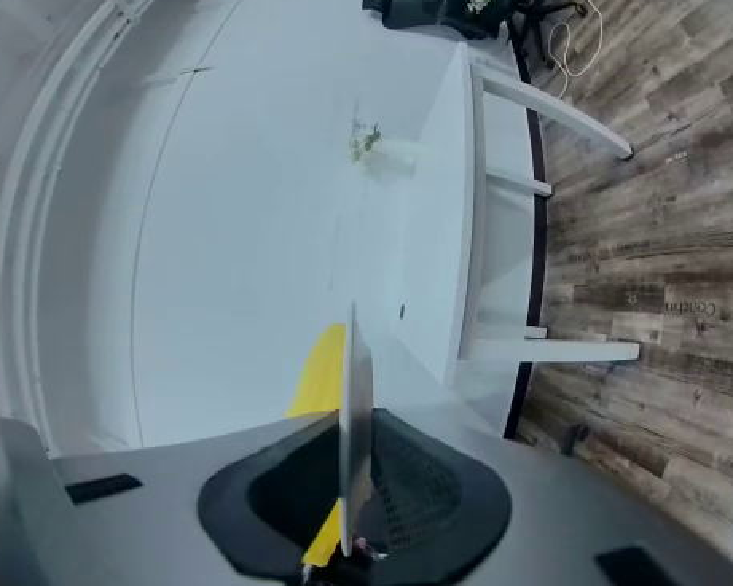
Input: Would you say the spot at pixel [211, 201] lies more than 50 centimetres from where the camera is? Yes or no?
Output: yes
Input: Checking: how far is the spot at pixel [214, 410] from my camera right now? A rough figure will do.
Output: About 42 inches.
